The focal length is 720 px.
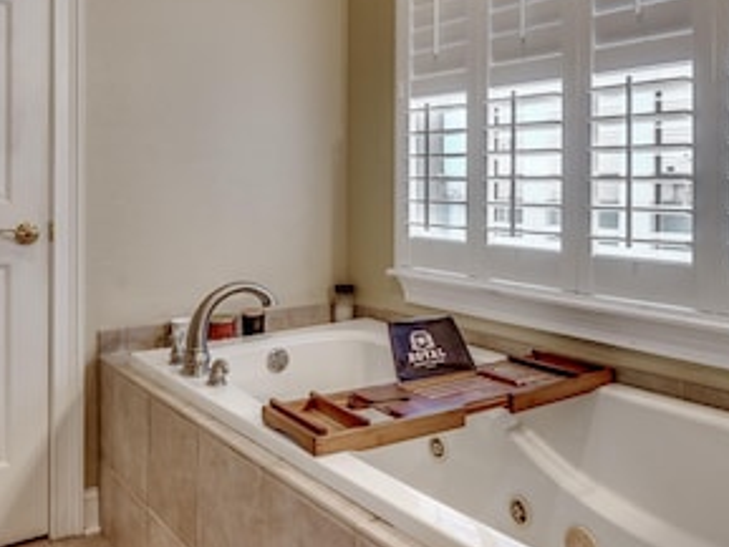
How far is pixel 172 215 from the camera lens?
241 cm

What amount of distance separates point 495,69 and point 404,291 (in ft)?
2.82

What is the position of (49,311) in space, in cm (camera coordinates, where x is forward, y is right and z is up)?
(221, -98, -11)

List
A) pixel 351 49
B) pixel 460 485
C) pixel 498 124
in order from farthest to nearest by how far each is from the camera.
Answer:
pixel 351 49, pixel 498 124, pixel 460 485

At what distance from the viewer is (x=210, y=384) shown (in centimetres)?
195

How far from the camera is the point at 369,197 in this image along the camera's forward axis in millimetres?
2742

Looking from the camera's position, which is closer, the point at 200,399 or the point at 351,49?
the point at 200,399

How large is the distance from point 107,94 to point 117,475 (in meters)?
1.18

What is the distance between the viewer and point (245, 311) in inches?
101

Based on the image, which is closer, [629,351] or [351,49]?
[629,351]

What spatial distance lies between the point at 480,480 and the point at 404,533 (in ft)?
2.17

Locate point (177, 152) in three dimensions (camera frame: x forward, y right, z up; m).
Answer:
(2.39, -0.64, 0.42)

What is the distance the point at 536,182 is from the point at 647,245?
38 cm

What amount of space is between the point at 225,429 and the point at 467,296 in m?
0.96

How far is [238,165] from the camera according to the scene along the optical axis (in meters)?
2.54

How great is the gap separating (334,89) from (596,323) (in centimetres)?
136

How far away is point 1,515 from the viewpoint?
221 cm

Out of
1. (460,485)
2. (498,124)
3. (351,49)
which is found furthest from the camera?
(351,49)

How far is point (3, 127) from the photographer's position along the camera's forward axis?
6.74 ft

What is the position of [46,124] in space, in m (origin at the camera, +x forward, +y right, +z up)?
(2.12, -0.98, 0.46)

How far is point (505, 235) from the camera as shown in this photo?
221cm

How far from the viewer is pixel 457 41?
7.47ft
